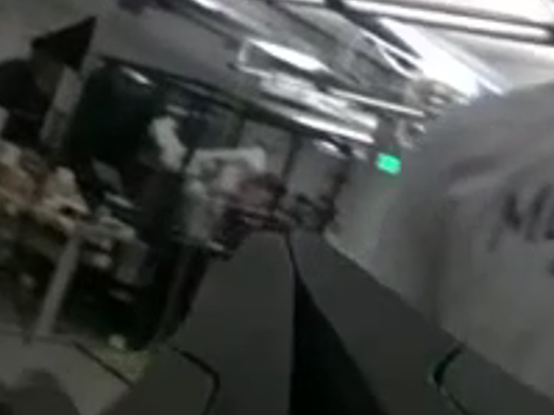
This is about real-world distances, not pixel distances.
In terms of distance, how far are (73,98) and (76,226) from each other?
2.641 ft

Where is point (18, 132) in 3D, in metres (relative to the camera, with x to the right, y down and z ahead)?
(-1.655, -0.481, 5.634)

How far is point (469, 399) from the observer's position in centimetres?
6.9

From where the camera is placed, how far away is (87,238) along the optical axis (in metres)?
5.679

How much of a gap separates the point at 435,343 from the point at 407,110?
6.096 m

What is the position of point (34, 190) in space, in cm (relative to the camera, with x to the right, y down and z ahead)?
(-153.4, -10.8, 561.7)

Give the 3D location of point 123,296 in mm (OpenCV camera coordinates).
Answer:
(-978, 557, 5739)

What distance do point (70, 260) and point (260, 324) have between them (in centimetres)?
567.9

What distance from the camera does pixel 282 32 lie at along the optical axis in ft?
19.828

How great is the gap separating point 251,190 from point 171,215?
0.546 meters

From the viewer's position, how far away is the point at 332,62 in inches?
239.44

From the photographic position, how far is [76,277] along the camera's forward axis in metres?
5.690

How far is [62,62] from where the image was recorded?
5.547m

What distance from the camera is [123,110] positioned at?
18.671 ft

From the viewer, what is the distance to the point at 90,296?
571.1 cm

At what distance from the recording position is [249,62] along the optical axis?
614.8cm

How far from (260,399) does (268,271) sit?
0.026 m
